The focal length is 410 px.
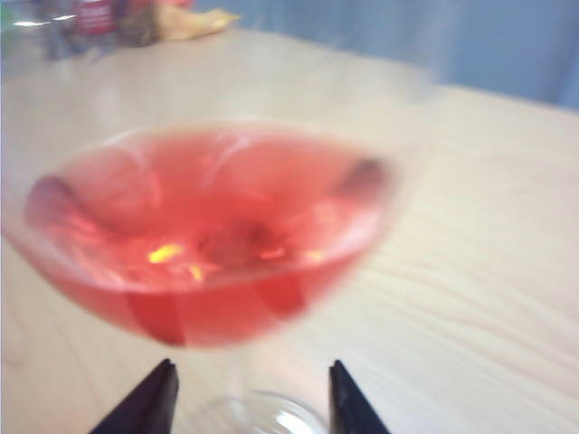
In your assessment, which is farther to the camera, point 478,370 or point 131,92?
point 131,92

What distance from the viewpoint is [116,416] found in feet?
0.236

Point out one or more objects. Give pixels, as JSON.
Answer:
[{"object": "goblet", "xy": [208, 244]}]

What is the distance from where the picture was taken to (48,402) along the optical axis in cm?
18.9

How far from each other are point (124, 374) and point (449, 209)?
248 mm

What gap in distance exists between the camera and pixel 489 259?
26.7 cm

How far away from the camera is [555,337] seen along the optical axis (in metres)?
0.215

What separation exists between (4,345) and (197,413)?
0.378 ft

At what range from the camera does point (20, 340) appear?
219 millimetres

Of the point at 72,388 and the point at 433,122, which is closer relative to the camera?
the point at 72,388

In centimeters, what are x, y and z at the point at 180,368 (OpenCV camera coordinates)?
(-5.6, 7.5, 20.3)

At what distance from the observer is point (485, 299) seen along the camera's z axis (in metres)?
0.239

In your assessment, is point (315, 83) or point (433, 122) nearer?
point (433, 122)

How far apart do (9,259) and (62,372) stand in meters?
0.117

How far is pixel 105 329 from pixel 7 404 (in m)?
0.053

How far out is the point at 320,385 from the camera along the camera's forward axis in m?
0.194

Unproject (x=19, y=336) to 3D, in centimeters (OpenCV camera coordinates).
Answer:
(-14.7, 6.5, 22.1)

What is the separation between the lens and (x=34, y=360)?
20.8cm
